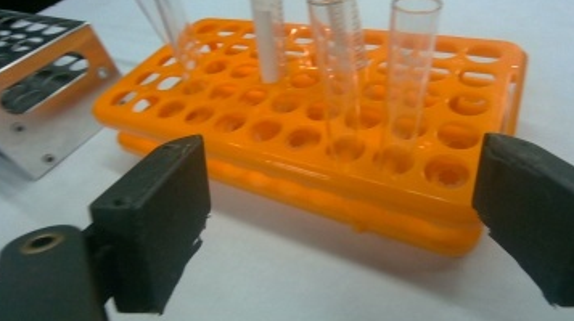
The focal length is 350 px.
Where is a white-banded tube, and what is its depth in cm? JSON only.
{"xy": [267, 26], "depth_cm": 18.4}
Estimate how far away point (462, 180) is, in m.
0.142
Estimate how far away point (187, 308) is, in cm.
17.2
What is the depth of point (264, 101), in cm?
19.5
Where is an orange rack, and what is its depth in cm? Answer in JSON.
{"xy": [298, 137], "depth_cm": 17.5}
